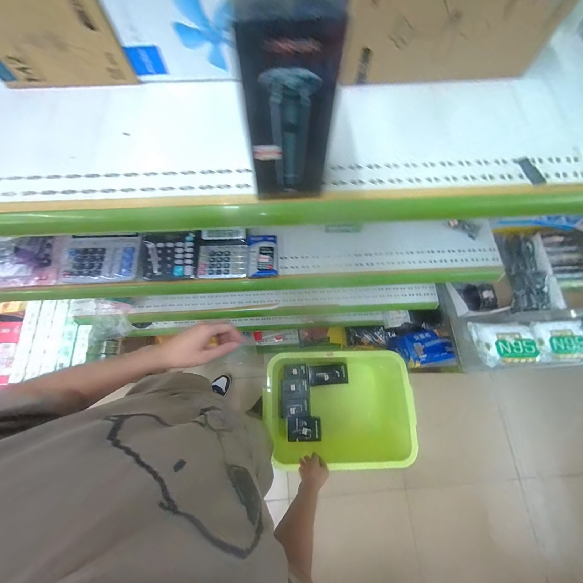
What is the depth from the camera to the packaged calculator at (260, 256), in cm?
60.9
